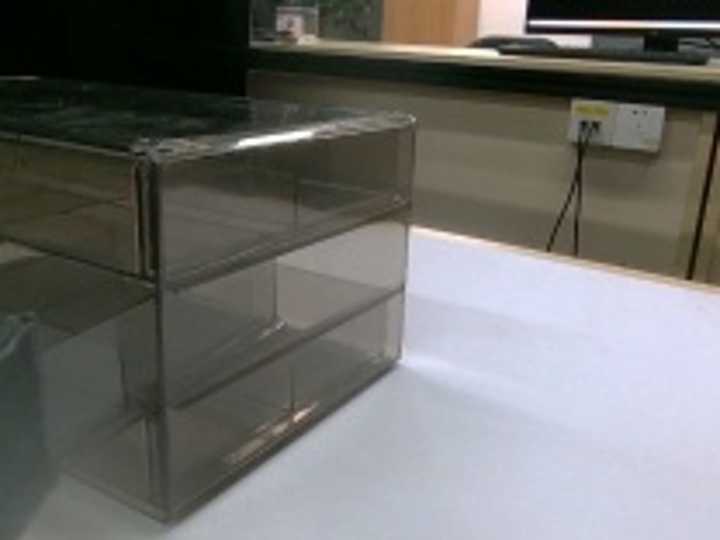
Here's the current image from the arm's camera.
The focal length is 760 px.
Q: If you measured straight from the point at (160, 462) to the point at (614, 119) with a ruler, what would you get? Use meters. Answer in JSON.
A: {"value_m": 0.954}
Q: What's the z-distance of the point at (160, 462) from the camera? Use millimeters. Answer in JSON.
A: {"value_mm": 206}
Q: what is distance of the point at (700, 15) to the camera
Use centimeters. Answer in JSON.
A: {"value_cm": 114.0}
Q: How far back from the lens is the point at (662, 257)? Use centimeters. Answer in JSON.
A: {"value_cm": 105.1}
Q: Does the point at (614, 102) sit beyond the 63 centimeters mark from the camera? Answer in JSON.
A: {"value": true}
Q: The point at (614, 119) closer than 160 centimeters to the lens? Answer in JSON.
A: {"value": true}
